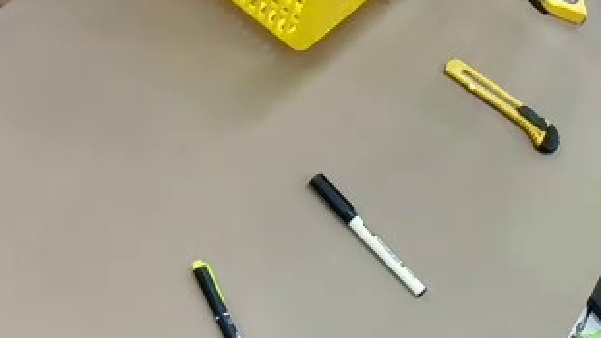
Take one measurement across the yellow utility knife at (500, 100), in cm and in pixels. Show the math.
Physical size ≈ 14.6 cm
Opposite edges: (451, 60), (557, 148)
Apparent size = √((557 − 451)² + (148 − 60)²) = 138 px
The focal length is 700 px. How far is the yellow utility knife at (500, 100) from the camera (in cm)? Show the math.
Depth = focal length × physical size ÷ apparent size = 700 × 14.6 ÷ 138 = 74.1 cm
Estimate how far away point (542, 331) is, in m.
0.613
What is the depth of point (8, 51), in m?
0.580
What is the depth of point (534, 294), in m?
0.630
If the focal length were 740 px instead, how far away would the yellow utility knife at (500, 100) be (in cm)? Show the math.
Depth = focal length × physical size ÷ apparent size = 740 × 14.6 ÷ 138 = 78.3 cm
